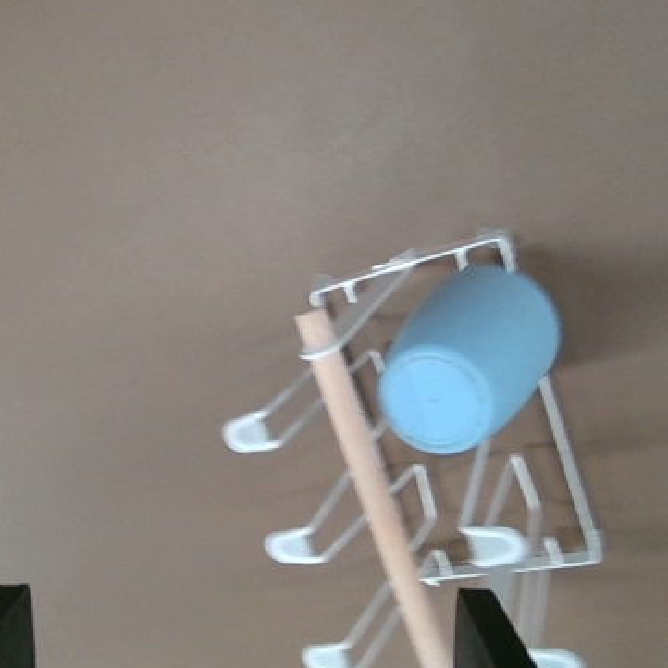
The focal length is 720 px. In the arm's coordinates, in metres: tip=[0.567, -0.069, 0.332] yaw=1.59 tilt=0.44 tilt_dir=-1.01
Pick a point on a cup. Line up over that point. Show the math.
Cup: pixel (469, 358)
Going straight down, the gripper lands at: (414, 386)
Gap right in the picture ≈ 0.023 m
Gap up in the picture ≈ 0.016 m
Picture right, in the arm's axes = (cos(yaw), sin(yaw)) = (cos(1.59), sin(1.59)) = (-0.019, 1.000)
Picture up, in the arm's axes = (-sin(yaw), cos(yaw)) = (-1.000, -0.019)
Move = gap right * picture right + gap up * picture up = 0.023 * (-0.019, 1.000) + 0.016 * (-1.000, -0.019) = (-0.016, 0.023) m
New position = tip + move = (0.567, -0.069) + (-0.016, 0.023) = (0.551, -0.046) m
Length of the move = sqrt((-0.016)^2 + 0.023^2) = 0.028 m
Lined up already (within 0.02 m)? 0.028 >= 0.02, so no
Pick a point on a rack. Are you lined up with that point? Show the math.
Rack: pixel (578, 496)
Going straight down, the gripper lands at: (414, 386)
Gap right in the picture ≈ 0.078 m
Gap up in the picture ≈ -0.125 m
Picture right, in the arm's axes = (cos(yaw), sin(yaw)) = (cos(1.59), sin(1.59)) = (-0.019, 1.000)
Picture up, in the arm's axes = (-sin(yaw), cos(yaw)) = (-1.000, -0.019)
Move = gap right * picture right + gap up * picture up = 0.078 * (-0.019, 1.000) + (-0.125) * (-1.000, -0.019) = (0.124, 0.080) m
New position = tip + move = (0.567, -0.069) + (0.124, 0.080) = (0.691, 0.011) m
Length of the move = sqrt(0.124^2 + 0.080^2) = 0.148 m
Lined up (within 0.02 m)? 0.148 >= 0.02, so no
